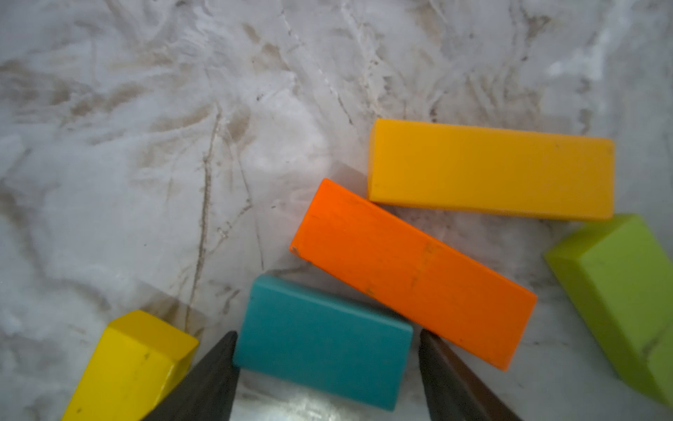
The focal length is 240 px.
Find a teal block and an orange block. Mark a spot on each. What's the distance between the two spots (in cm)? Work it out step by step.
Teal block: at (320, 346), depth ≈ 8.3 cm
Orange block: at (411, 273), depth ≈ 8.6 cm
Gap across the image ≈ 4.1 cm
Depth gap = 8.6 - 8.3 = 0.3 cm
Distance = sqrt(gap across the image^2 + depth gap^2) = sqrt(4.1^2 + 0.3^2) = 4.1 cm
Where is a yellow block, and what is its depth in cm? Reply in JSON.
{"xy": [134, 364], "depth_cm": 8.3}
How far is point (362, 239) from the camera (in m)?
0.087
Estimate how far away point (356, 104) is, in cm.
10.3
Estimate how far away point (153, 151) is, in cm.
10.1
